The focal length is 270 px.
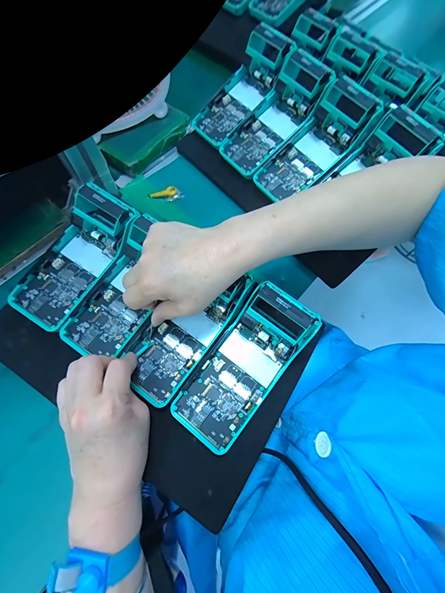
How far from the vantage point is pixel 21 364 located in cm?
31.7

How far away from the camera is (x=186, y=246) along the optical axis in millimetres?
256

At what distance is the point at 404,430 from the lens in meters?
0.20

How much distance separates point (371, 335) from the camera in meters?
1.15

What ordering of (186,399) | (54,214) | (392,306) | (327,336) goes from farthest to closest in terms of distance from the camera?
(392,306) > (327,336) > (54,214) > (186,399)

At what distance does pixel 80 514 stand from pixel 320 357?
384 millimetres

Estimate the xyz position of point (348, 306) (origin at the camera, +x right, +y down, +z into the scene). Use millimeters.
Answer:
(546, 42, 1181)

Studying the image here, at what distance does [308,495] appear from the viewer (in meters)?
0.21

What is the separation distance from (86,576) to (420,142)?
536mm

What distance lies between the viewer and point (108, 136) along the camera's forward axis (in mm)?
444

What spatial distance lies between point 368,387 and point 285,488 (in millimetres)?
114

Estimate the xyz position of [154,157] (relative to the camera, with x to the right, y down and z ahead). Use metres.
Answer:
(-0.114, -0.233, 0.457)

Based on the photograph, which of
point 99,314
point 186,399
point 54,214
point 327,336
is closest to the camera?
point 186,399

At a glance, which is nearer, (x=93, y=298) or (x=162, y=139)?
(x=93, y=298)

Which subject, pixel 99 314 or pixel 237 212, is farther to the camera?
pixel 237 212

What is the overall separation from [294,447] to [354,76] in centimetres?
53.5

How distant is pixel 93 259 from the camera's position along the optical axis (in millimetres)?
353

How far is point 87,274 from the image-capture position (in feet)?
1.13

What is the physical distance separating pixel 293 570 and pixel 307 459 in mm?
81

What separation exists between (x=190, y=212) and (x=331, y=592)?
42.2cm

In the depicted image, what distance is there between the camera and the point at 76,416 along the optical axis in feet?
0.72

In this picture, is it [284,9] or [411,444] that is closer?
[411,444]

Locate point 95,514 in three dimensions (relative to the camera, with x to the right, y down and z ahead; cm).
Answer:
(-10.2, 17.5, 21.9)
